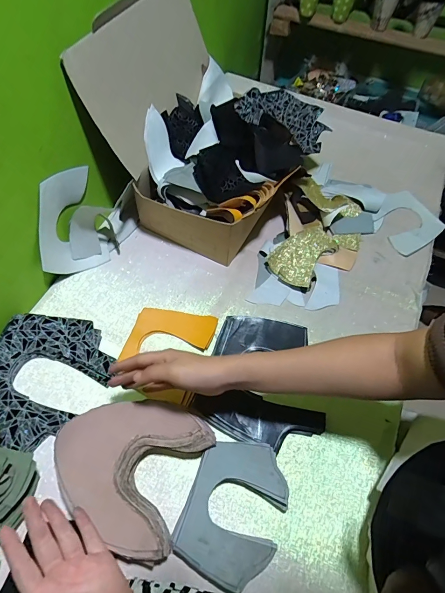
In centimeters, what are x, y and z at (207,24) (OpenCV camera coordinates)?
(-4.5, -83.3, 106.4)

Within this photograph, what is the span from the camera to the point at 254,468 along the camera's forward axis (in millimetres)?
456

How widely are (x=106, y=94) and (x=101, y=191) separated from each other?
0.159 meters

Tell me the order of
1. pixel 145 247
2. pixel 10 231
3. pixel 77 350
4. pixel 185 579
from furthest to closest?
pixel 145 247 → pixel 77 350 → pixel 10 231 → pixel 185 579

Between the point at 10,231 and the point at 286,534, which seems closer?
the point at 286,534

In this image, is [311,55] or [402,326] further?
[311,55]

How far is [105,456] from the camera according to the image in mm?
443

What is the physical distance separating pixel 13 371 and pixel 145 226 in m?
0.330

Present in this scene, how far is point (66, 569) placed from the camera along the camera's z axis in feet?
1.041

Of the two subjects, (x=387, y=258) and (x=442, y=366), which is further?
(x=387, y=258)

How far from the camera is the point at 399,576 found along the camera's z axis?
1.045ft

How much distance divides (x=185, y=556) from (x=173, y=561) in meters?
0.023

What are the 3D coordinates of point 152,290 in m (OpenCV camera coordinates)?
(-0.123, -0.010, 0.608)

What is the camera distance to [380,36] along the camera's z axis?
0.834m

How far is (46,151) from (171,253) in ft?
0.826

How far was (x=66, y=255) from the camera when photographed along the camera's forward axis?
0.595 meters

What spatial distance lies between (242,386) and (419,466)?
0.220 metres

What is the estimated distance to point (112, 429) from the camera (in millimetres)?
457

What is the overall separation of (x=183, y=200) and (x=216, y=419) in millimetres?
373

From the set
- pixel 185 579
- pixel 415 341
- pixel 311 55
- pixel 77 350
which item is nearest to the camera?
pixel 415 341

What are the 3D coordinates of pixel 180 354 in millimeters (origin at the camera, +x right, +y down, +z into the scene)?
(-51, 70, 421)

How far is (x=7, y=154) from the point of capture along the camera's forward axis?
17.23 inches

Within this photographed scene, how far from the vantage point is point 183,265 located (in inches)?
25.01
